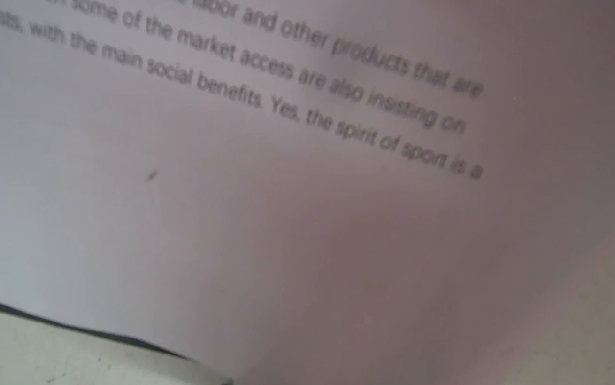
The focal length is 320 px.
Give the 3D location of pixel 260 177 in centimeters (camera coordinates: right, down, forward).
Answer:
(-1.1, -0.3, 7.2)

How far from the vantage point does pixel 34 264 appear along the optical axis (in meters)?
0.07

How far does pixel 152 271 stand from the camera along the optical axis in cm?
7.5

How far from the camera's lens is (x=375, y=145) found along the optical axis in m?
0.07

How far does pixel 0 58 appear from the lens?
0.06 m

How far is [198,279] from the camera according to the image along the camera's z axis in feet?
0.25

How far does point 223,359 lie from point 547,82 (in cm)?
9.5

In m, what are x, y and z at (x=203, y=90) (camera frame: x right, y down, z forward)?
(-0.022, -0.020, 0.065)

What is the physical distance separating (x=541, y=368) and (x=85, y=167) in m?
0.14

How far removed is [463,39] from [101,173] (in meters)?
0.08

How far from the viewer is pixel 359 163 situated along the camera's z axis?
0.07 m

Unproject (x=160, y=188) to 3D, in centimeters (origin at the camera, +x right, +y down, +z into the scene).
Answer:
(-3.4, -0.1, 6.9)

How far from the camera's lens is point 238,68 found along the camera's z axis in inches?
2.55

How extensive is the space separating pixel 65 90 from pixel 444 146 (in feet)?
0.27

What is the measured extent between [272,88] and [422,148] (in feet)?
0.11

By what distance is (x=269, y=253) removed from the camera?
7.8cm

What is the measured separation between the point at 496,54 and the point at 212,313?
0.08m

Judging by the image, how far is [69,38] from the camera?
0.06 metres
